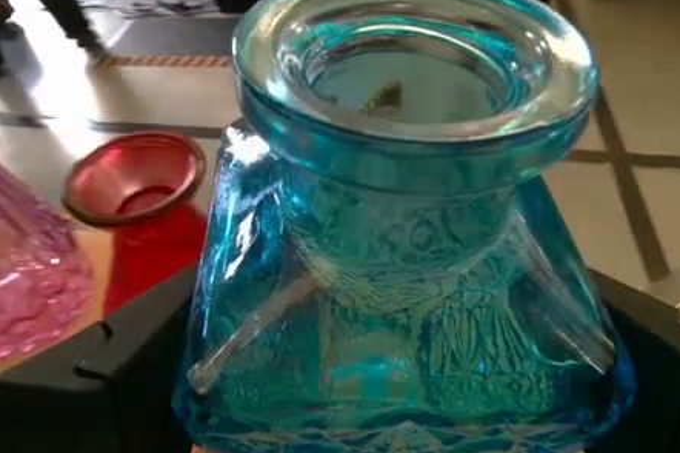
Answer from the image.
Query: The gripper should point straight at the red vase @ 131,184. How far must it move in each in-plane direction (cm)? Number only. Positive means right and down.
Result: (-7.3, -0.2)
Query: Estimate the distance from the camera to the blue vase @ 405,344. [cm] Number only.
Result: 7.0
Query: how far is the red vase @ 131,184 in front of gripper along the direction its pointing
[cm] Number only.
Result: 5.3
